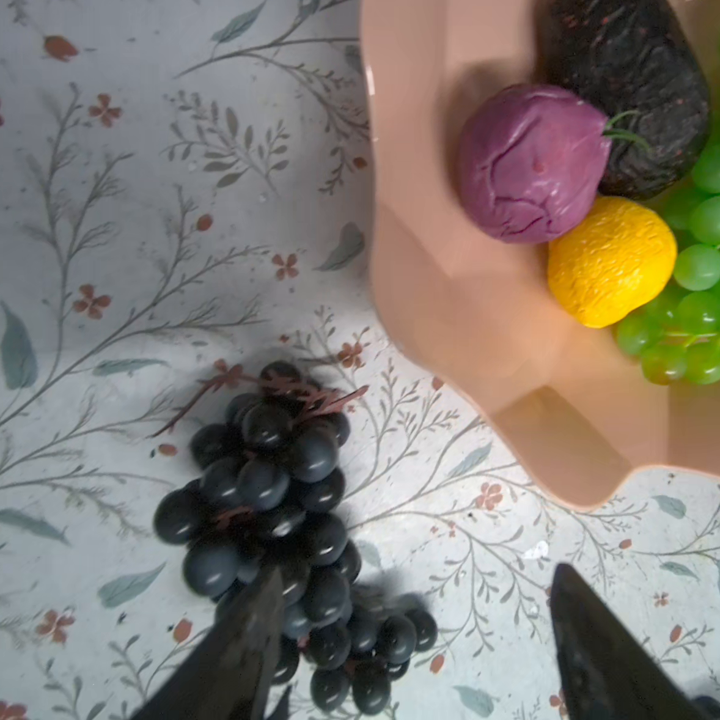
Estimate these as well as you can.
Query: Which way, right or left, is the wrong direction to pan the camera to centre the purple fruit at 533,148?
Result: Left.
Query: Does the peach fruit bowl at 587,423 appear somewhere other than right of the photo's centre?
Result: No.
